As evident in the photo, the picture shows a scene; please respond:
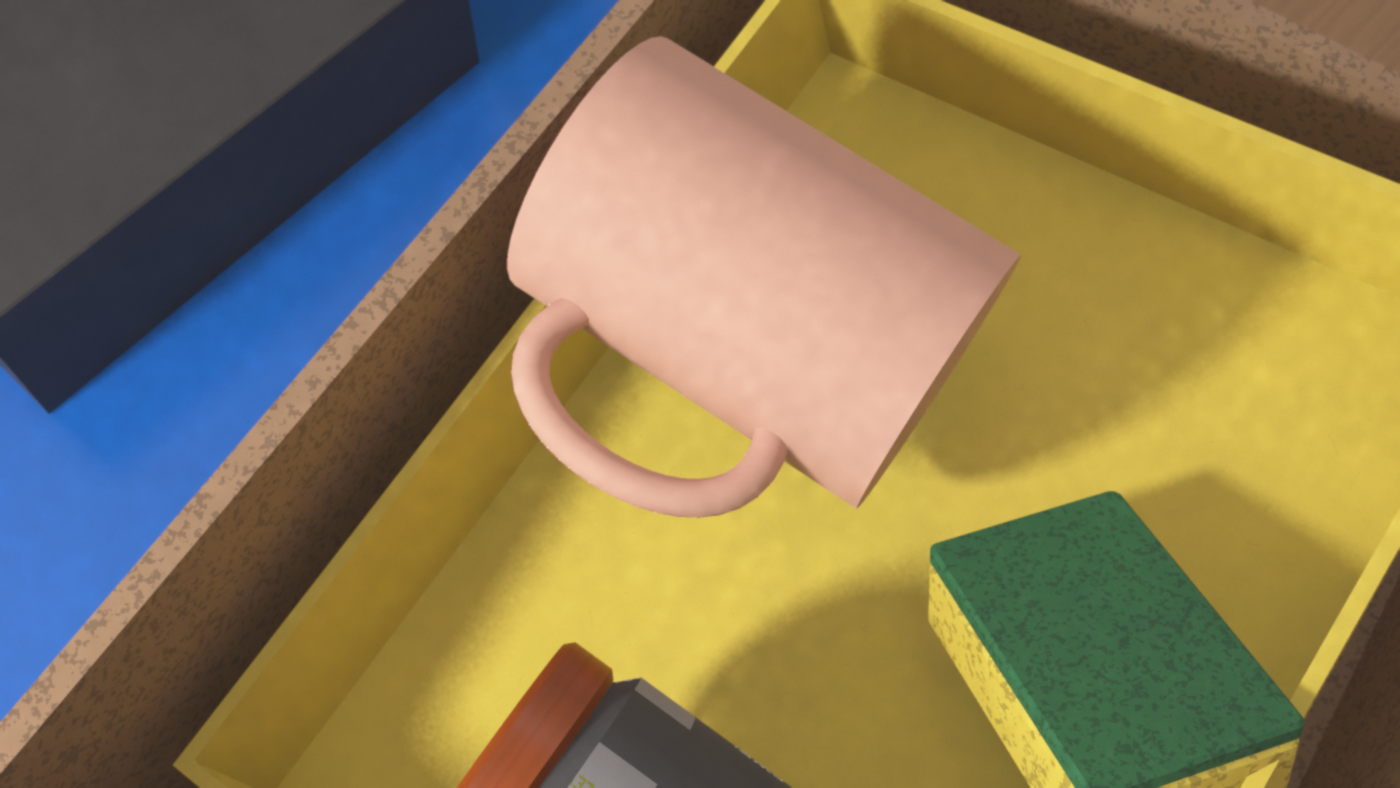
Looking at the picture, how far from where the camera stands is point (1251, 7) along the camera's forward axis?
0.469 meters

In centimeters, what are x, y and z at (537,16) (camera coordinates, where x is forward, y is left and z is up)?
(61.2, 6.4, 14.8)

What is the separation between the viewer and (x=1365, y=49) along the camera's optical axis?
1.520 meters

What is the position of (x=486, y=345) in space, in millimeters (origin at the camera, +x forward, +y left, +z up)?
(493, 67, 15)

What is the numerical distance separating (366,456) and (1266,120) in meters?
0.298

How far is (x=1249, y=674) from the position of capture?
36.6 cm

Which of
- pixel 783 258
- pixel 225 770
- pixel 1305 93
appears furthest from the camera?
pixel 1305 93

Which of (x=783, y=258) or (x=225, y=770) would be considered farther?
(x=225, y=770)

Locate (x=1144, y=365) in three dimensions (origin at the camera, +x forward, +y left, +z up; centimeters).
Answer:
(45.9, -13.1, 0.8)

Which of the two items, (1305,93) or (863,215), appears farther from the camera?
(1305,93)

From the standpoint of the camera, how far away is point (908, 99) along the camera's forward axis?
1.699 feet

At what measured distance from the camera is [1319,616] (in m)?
0.418

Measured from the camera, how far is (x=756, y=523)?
463 millimetres

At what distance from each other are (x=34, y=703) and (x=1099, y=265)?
32.0cm

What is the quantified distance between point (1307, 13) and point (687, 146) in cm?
133.0

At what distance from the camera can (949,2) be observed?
1.751 feet

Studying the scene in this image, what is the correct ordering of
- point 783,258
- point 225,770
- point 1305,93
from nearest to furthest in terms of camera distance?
point 783,258 → point 225,770 → point 1305,93

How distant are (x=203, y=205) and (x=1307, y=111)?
0.358 metres

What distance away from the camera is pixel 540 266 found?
41.0cm

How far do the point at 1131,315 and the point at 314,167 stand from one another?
0.290 meters

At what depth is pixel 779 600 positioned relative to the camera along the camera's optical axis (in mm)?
451

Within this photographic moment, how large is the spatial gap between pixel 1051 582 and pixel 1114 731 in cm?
4.8
